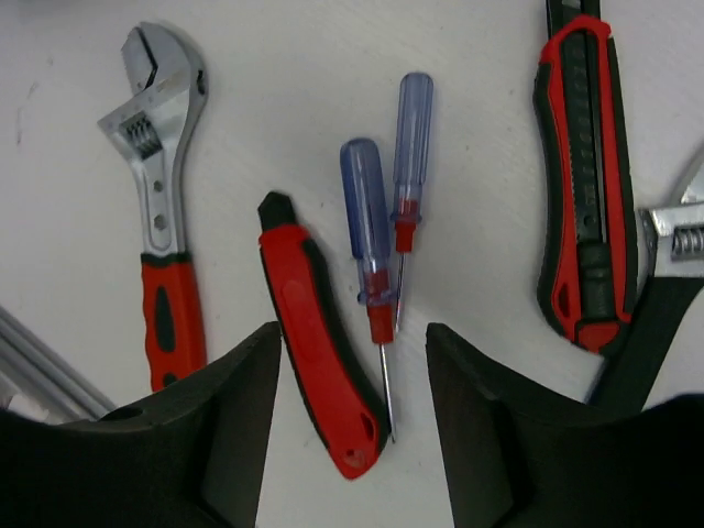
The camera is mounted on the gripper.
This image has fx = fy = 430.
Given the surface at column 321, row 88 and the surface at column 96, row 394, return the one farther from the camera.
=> surface at column 96, row 394
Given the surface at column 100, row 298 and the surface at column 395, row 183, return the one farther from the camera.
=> surface at column 100, row 298
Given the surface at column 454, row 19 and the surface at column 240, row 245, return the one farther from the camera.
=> surface at column 240, row 245
